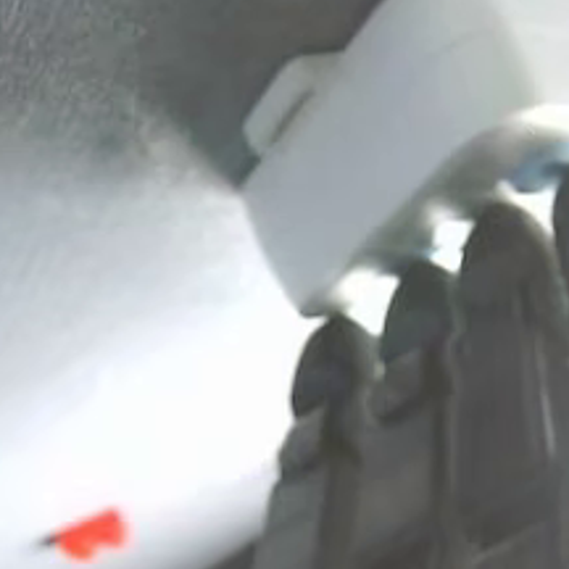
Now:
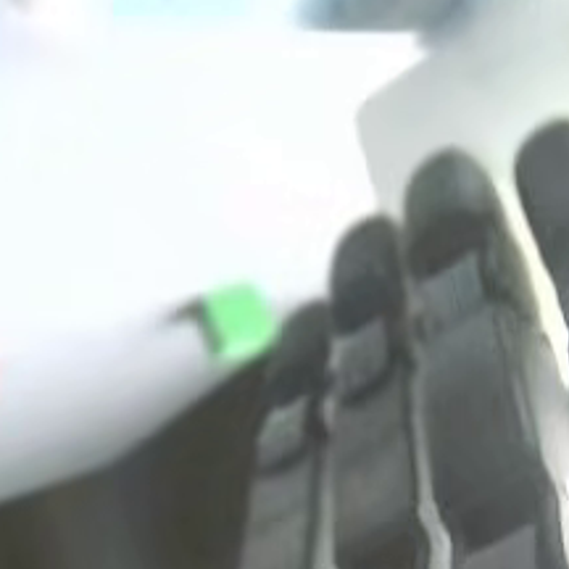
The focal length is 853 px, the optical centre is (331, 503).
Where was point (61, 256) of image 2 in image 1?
[217, 427]
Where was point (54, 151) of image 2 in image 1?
[240, 356]
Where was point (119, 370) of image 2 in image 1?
[229, 503]
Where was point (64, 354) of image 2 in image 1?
[190, 497]
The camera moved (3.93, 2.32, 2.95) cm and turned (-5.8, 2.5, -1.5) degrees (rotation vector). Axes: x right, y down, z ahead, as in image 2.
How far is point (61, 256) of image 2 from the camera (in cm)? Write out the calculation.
Same point in image 1: (217, 427)
Lens distortion: small
With the camera's turn undone = (217, 427) rotated by (5.8, -2.5, 1.5) degrees = (180, 334)
Shift in x = 180 − 61 = 119 px
Pixels from centre = 180 − 331 = -151 px
Depth = (focal length × move right − pixels from centre × move ahead) / shift = (853 × 3.93 − (-151) × 2.95) / 119 = (3352.29 − (-445.45)) / 119 = 3797.74 / 119 = 31.9 cm
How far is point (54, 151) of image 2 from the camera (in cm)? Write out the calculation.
Same point in image 1: (240, 356)
Lens distortion: small
With the camera's turn undone = (240, 356) rotated by (5.8, -2.5, 1.5) degrees = (205, 261)
Shift in x = 205 − 54 = 151 px
Pixels from centre = 205 − 331 = -126 px
Depth = (focal length × move right − pixels from centre × move ahead) / shift = (853 × 3.93 − (-126) × 2.95) / 151 = (3352.29 − (-371.7)) / 151 = 3723.99 / 151 = 24.7 cm
